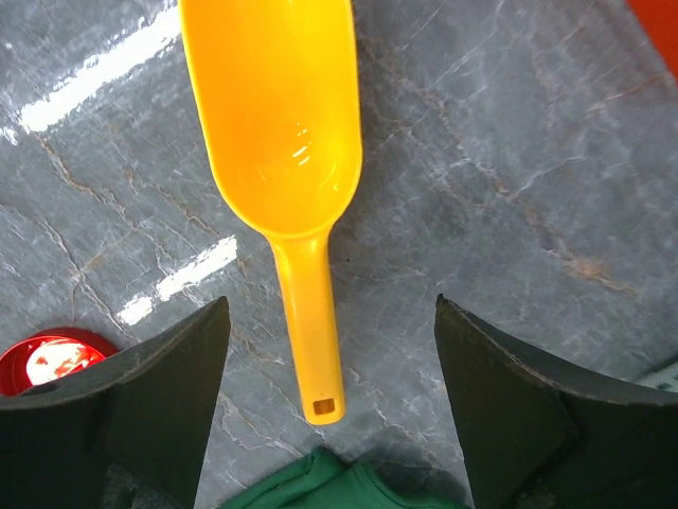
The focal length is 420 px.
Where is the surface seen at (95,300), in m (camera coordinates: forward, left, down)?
(0.212, 0.124, 0.023)

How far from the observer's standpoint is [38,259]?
20.3 cm

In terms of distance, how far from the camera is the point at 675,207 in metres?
0.221

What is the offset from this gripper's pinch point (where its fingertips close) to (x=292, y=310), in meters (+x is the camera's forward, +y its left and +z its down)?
(0.034, 0.018, 0.003)

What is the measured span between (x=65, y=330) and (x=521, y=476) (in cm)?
22.0

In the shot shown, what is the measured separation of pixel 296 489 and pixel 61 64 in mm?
247

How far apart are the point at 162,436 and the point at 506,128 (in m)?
0.195

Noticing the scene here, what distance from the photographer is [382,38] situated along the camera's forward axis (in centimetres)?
18.8

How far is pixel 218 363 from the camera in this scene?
13.7 cm

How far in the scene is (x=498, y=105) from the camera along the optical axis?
20.0 cm

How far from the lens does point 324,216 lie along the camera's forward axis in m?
0.168

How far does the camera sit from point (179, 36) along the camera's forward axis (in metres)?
0.181

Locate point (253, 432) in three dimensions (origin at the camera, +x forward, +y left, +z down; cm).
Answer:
(24.0, 4.9, 10.3)

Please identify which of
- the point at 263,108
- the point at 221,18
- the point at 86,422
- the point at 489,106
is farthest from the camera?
the point at 489,106

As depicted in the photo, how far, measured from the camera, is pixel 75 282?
20.8cm

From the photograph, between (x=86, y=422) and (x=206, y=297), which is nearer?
(x=86, y=422)

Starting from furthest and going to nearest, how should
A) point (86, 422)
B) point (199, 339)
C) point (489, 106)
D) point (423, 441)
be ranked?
1. point (423, 441)
2. point (489, 106)
3. point (199, 339)
4. point (86, 422)

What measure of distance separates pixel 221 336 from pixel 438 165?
13.2 centimetres

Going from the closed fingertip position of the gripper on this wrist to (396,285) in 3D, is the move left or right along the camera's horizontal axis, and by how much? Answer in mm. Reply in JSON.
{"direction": "right", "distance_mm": 34}

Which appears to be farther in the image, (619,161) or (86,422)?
(619,161)

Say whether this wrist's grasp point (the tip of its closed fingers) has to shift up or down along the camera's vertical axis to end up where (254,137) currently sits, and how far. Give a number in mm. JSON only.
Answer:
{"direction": "up", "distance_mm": 70}

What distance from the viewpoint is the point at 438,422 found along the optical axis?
9.77 inches

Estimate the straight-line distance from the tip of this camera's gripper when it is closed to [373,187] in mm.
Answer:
82

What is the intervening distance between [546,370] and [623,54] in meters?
0.188

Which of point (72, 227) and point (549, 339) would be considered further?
point (549, 339)

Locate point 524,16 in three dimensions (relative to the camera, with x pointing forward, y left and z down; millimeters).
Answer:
(190, -87, -111)

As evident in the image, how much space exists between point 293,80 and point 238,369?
0.152 m
